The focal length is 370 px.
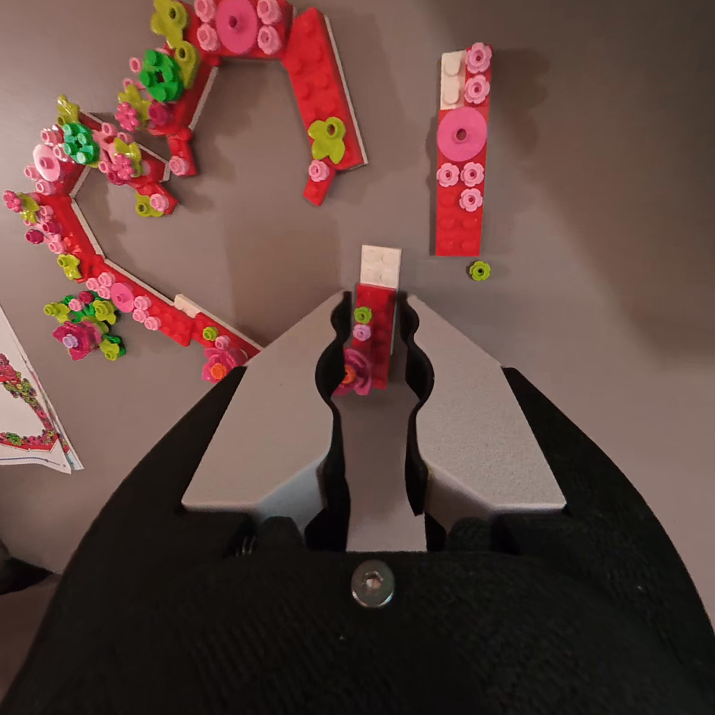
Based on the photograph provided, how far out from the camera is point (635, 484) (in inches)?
6.11

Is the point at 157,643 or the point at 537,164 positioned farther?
the point at 537,164

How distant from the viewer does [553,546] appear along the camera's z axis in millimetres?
59

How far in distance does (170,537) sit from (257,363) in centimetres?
4.5

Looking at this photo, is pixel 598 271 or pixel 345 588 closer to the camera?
pixel 345 588

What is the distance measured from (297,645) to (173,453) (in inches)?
1.73

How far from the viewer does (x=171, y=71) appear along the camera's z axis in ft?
0.42

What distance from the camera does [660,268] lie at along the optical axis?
0.383 ft

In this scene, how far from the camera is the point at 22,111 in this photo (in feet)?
0.59

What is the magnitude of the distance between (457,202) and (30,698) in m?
0.14

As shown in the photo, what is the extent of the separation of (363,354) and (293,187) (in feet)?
0.25

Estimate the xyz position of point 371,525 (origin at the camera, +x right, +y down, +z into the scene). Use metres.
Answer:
(0.010, 0.097, 0.226)

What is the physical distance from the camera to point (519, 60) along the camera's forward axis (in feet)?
0.34

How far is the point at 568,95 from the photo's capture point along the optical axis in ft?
0.34

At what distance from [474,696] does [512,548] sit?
0.074ft

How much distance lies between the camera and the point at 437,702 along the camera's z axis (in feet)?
0.14

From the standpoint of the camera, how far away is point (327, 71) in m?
0.12

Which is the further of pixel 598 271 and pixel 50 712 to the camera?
pixel 598 271

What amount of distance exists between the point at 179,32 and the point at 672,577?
19.7cm

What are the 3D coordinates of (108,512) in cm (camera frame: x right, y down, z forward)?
(-4.2, 2.6, 6.8)

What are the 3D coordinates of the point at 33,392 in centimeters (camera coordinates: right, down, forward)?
(-23.9, 2.3, 29.0)
